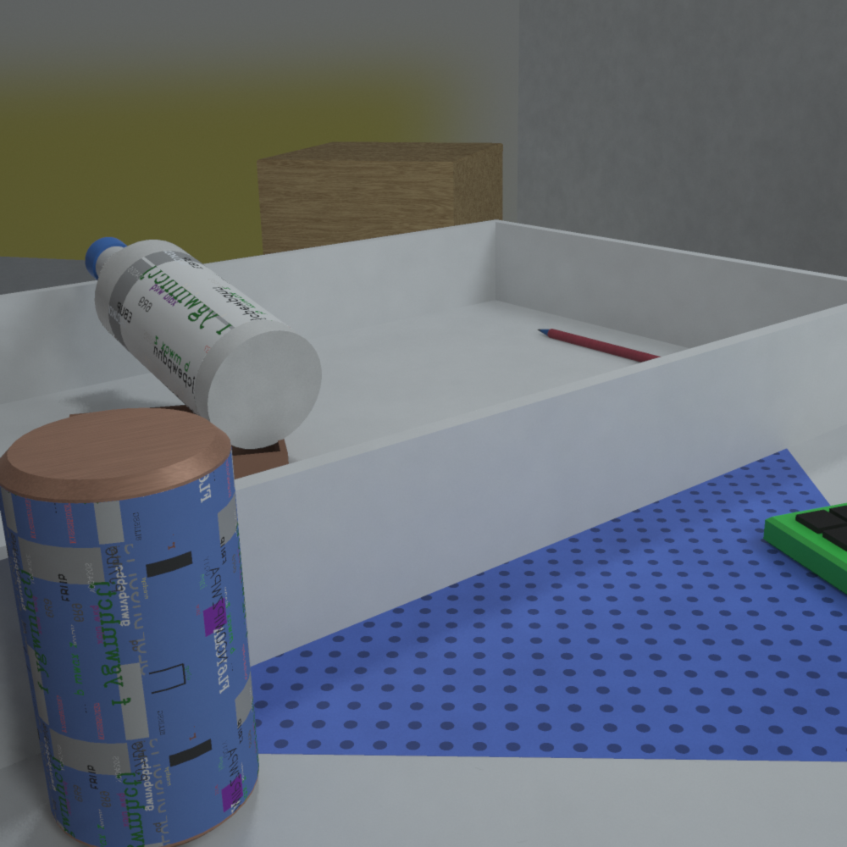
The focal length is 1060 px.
Can you tell how far the can near column 133, row 622 is from the camera? Report lengths in centimeters. Roughly is fine.
29 cm
What's the range from the camera to the bottle near column 205, row 340? Report lengths in centimeters. Roughly is fine.
55 cm
Depth check: which is nearer the camera, point column 822, row 334 or the pen near column 599, row 345?
point column 822, row 334
Could you estimate how far point column 22, row 572 is from the camera? Report lengths in centimeters. Roughly is fine.
29 cm
Kindly provide the distance between the bottle near column 205, row 340 and the can near column 133, row 622. Report lengths in centimeters. Roughly is fine.
28 cm
